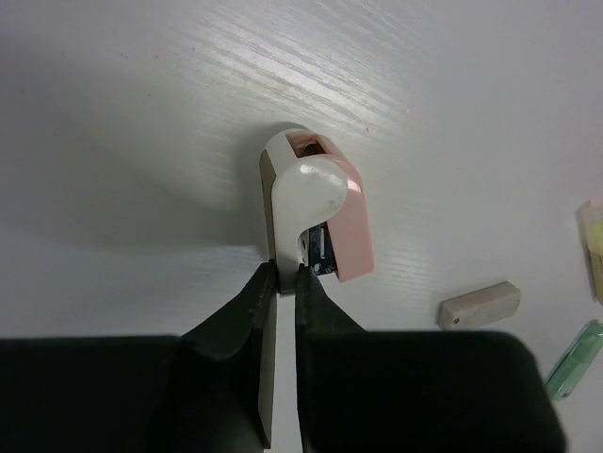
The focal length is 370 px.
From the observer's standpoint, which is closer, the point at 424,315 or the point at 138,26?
the point at 138,26

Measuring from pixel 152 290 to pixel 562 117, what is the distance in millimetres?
219

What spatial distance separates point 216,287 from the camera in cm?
16.3

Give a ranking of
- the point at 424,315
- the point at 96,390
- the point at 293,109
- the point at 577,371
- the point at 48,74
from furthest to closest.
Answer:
the point at 577,371
the point at 424,315
the point at 293,109
the point at 48,74
the point at 96,390

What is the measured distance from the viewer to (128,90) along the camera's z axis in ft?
0.388

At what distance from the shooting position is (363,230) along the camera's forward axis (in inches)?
5.50

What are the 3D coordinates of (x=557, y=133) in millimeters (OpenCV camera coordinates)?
(134, -50, 195)

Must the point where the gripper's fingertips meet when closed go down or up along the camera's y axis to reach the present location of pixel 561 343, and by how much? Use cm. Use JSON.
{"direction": "down", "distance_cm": 8.0}

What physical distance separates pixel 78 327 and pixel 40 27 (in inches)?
4.28

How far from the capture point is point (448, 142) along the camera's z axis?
172 millimetres

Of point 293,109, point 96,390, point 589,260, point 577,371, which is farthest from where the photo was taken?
point 577,371

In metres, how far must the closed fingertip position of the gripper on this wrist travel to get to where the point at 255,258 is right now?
0.021

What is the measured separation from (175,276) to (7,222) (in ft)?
0.197

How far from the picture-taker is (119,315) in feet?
0.500

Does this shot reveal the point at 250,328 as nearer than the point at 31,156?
Yes

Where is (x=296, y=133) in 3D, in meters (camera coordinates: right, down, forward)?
(-0.003, -0.034, 0.135)

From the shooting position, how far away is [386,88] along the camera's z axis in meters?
0.149

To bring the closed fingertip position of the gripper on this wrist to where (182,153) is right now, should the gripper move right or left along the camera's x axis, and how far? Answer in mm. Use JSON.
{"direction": "left", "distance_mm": 38}

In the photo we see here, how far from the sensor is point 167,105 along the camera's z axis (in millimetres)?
124

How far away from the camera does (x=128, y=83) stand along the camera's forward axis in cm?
11.7

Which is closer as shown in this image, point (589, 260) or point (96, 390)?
point (96, 390)

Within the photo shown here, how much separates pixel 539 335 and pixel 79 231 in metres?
0.322

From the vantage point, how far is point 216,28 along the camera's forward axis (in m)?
0.119

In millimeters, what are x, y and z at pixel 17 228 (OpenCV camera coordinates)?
(-98, 1, 125)

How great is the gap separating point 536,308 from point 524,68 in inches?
7.10

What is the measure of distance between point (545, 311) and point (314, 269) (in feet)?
0.735

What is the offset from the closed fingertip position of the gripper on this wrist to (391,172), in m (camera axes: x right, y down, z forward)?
(0.046, -0.044, 0.019)
